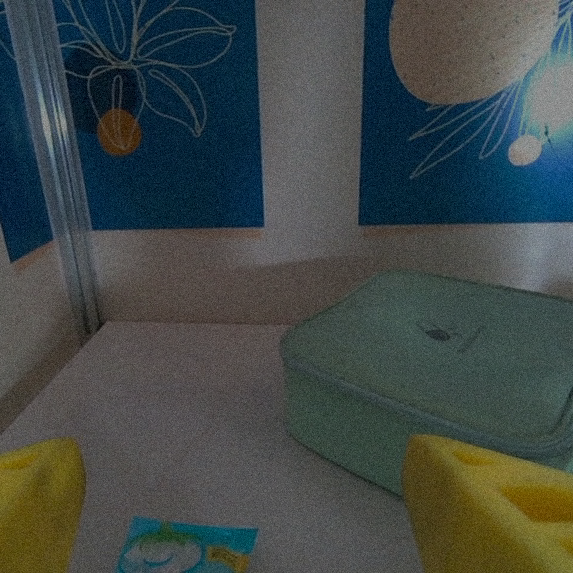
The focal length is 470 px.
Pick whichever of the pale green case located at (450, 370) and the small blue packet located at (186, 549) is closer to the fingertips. Closer one's the small blue packet.
